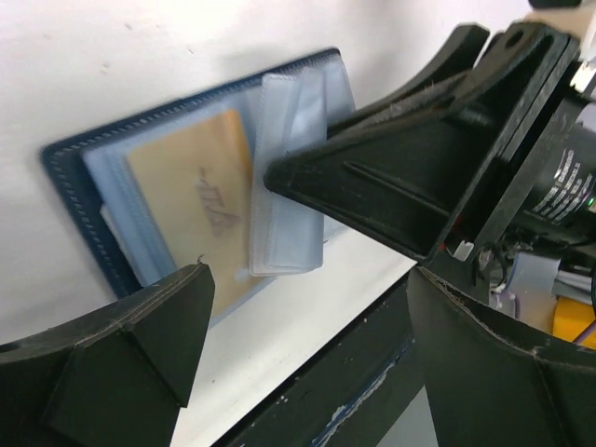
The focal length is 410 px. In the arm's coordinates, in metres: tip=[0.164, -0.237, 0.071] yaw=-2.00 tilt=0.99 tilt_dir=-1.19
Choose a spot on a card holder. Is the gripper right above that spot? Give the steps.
Card holder: at (84, 162)
Spot straight below the gripper: (218, 241)
Gap right in the image ≈ -0.052 m
Gap up in the image ≈ 0.040 m
Image right, in the arm's axes = (cos(yaw), sin(yaw)) = (cos(-2.00), sin(-2.00)) = (-0.416, -0.909)
Image up, in the arm's axes = (-sin(yaw), cos(yaw)) = (0.909, -0.416)
Move = gap right · image right + gap up · image up = -0.052 · (-0.416, -0.909) + 0.040 · (0.909, -0.416) = (0.058, 0.031) m
Goal = tip + move = (0.164, -0.237) + (0.058, 0.031) = (0.222, -0.206) m
Length of the move = √(0.058² + 0.031²) = 0.066 m
Lined up (within 0.02 m)? 0.066 ≥ 0.02, so no
